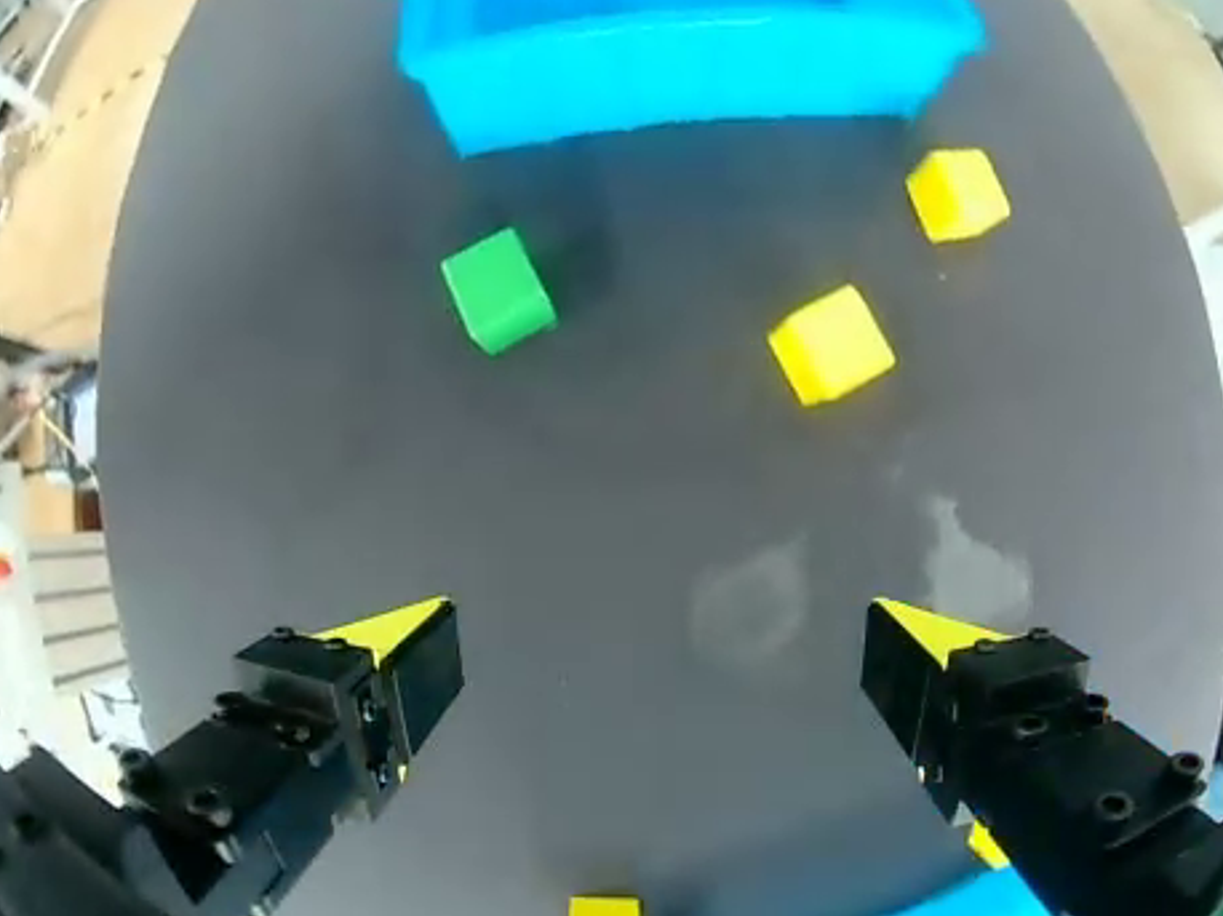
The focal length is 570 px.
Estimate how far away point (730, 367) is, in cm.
21.0
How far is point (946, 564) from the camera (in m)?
0.205
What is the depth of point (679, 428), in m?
0.206
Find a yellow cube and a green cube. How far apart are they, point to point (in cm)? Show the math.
Yellow cube: at (829, 348), depth ~ 18.6 cm
Green cube: at (500, 303), depth ~ 18.3 cm
Gap in the image plane ~ 11.2 cm
Depth gap = 18.6 - 18.3 = 0.3 cm
Straight-line distance = sqrt(gap in the image plane**2 + depth gap**2) = sqrt(11.2**2 + 0.3**2) = 11.2 cm
